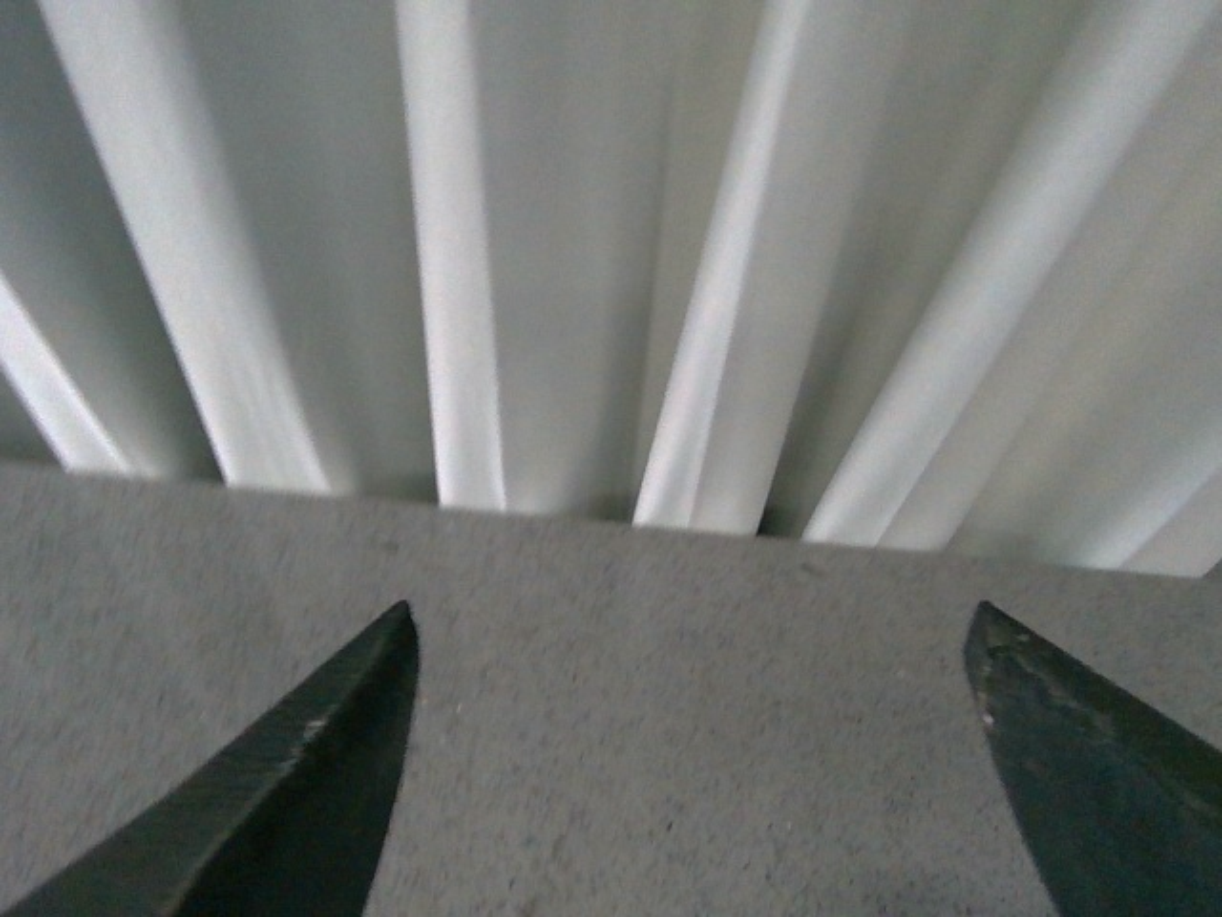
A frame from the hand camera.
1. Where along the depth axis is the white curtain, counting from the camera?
15.9 inches.
